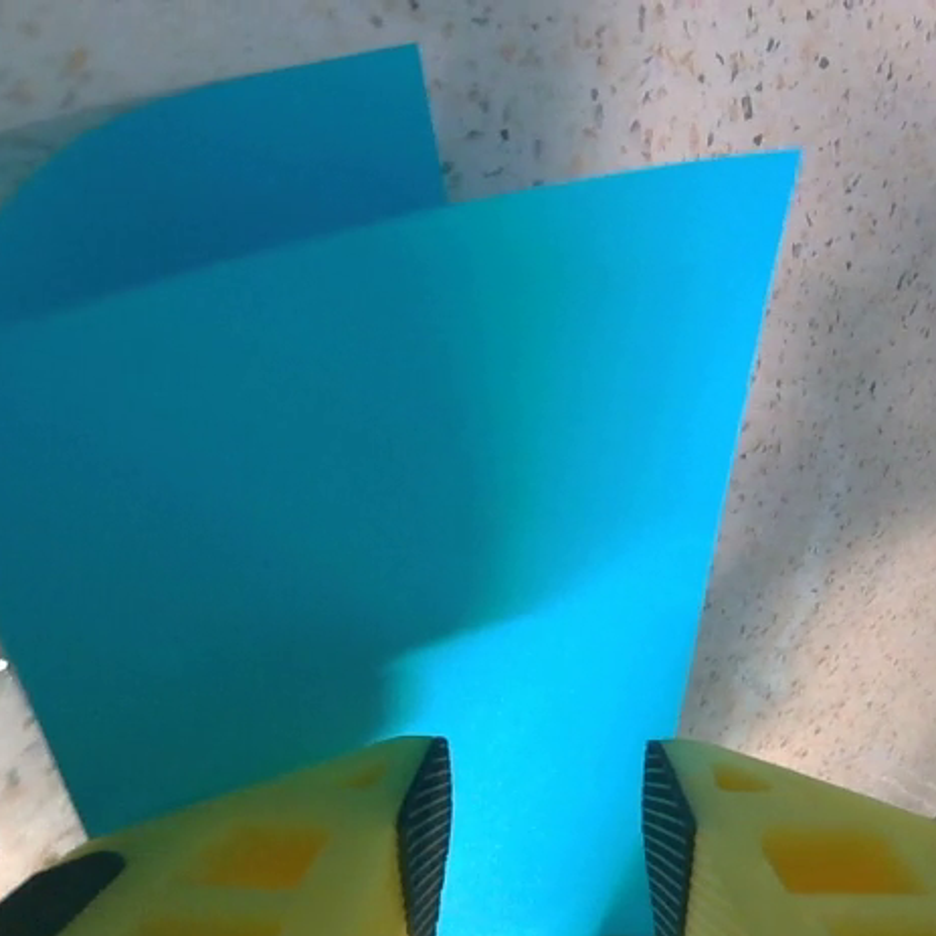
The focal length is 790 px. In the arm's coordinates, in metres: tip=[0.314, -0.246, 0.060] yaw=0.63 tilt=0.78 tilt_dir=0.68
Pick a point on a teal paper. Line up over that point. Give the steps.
Teal paper: pixel (322, 459)
Where the gripper would land: (384, 647)
Gap right in the picture: about -0.005 m
Gap up in the picture: about 0.031 m
Picture right, in the arm's axes = (cos(yaw), sin(yaw)) = (cos(0.63), sin(0.63)) = (0.808, 0.589)
Picture up, in the arm's axes = (-sin(yaw), cos(yaw)) = (-0.589, 0.808)
Move = gap right * picture right + gap up * picture up = -0.005 * (0.808, 0.589) + 0.031 * (-0.589, 0.808) = (-0.022, 0.022) m
New position = tip + move = (0.314, -0.246) + (-0.022, 0.022) = (0.292, -0.224) m
Length of the move = sqrt((-0.022)^2 + 0.022^2) = 0.031 m
Lined up to begin with (within 0.02 m)? 0.031 >= 0.02, so no
